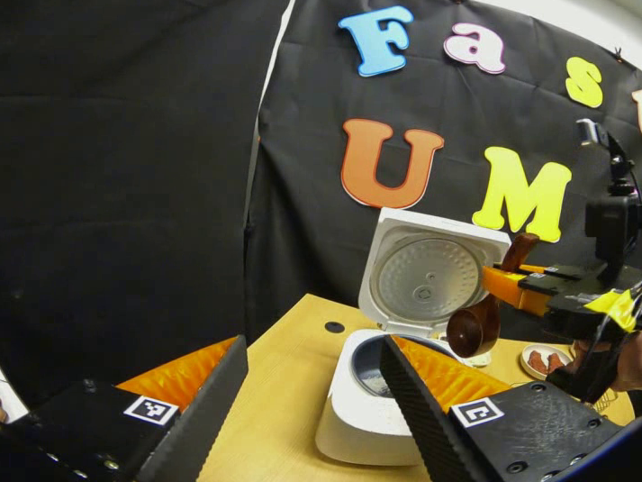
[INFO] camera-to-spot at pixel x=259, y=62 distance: 70.4 cm
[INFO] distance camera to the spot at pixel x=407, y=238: 41.3 cm
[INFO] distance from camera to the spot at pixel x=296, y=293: 96.2 cm
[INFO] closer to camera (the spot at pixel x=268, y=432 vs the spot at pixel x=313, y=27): The spot at pixel x=268, y=432
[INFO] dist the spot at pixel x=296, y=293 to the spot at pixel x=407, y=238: 62.4 cm
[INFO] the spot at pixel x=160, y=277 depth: 70.3 cm
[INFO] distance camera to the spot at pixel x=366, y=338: 45.6 cm
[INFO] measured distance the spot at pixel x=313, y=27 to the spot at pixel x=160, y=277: 103.3 cm
